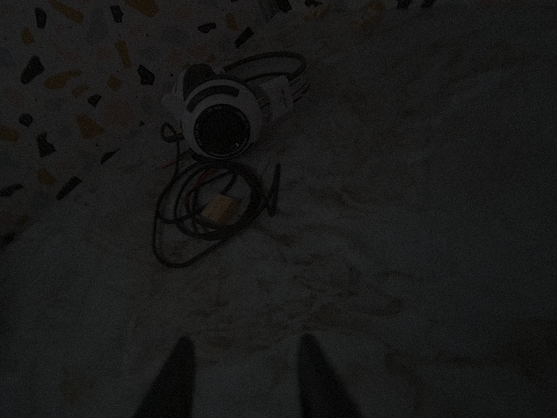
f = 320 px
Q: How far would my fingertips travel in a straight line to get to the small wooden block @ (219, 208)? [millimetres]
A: 251
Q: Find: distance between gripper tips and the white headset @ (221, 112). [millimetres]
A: 289
